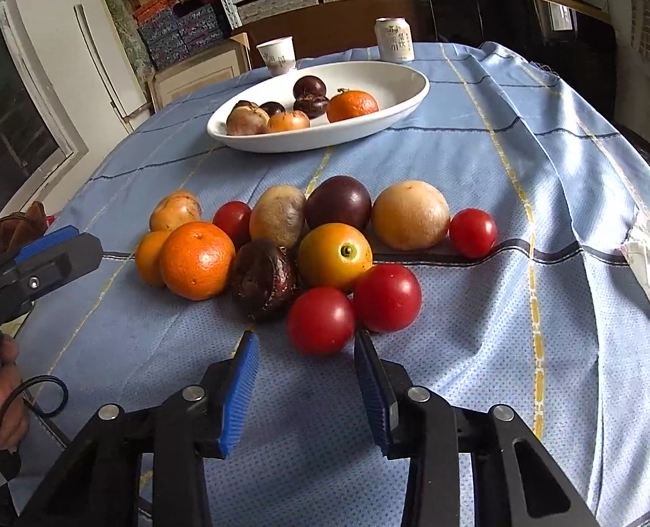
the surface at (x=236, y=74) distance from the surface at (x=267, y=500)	1533 millimetres.
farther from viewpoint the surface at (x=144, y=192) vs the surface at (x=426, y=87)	The surface at (x=144, y=192).
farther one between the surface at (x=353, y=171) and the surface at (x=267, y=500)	The surface at (x=353, y=171).
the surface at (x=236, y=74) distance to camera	1161 millimetres.
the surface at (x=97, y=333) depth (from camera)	169 millimetres.
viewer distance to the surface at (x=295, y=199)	169 millimetres.
